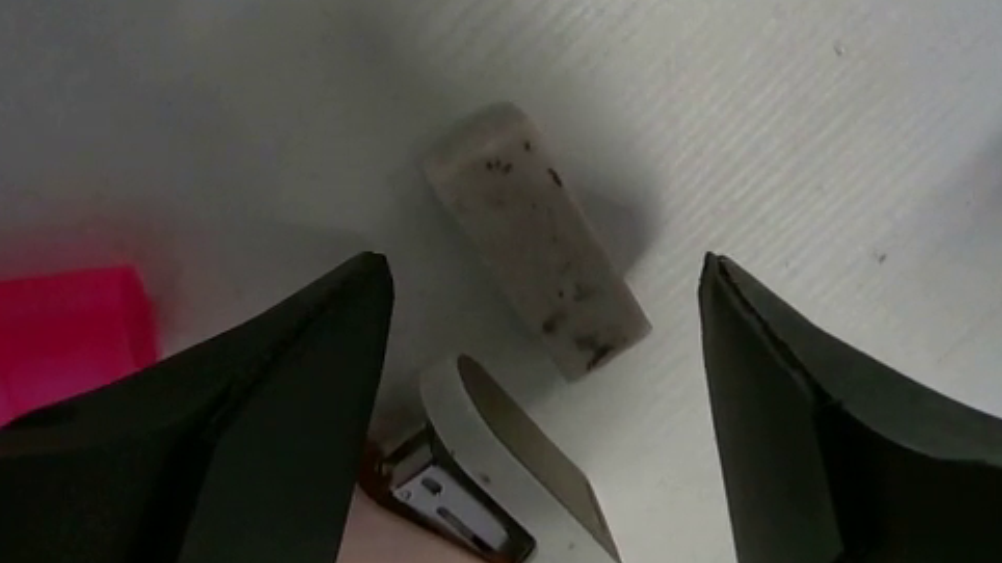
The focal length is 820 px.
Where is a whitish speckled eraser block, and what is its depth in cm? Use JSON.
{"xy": [489, 173], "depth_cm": 14.0}
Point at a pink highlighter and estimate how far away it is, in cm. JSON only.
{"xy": [1, 350], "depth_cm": 12.4}
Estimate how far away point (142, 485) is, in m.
0.064
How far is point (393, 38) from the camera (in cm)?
13.7
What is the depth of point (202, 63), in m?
0.130
